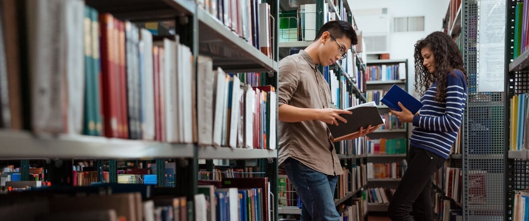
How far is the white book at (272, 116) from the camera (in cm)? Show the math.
Opposite edges: (272, 90), (271, 149)
Real size ≈ 23.9 cm
Size in pixels = √((272 - 271)² + (149 - 90)²) = 59 px
Focal length ≈ 500 px
Distance = focal length · real size / size in pixels = 500 · 23.9 / 59 = 202.5 cm
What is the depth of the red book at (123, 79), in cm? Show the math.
Opposite edges: (121, 20), (124, 138)
Real size ≈ 22.7 cm
Size in pixels = √((124 - 121)² + (138 - 20)²) = 118 px
Distance = focal length · real size / size in pixels = 500 · 22.7 / 118 = 96.2 cm
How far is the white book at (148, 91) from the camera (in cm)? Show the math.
Opposite edges: (146, 29), (148, 139)
Real size ≈ 23.2 cm
Size in pixels = √((148 - 146)² + (139 - 29)²) = 110 px
Distance = focal length · real size / size in pixels = 500 · 23.2 / 110 = 105.5 cm
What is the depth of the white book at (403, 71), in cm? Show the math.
Opposite edges: (402, 62), (403, 79)
Real size ≈ 27.1 cm
Size in pixels = √((403 - 402)² + (79 - 62)²) = 17 px
Distance = focal length · real size / size in pixels = 500 · 27.1 / 17 = 797.1 cm
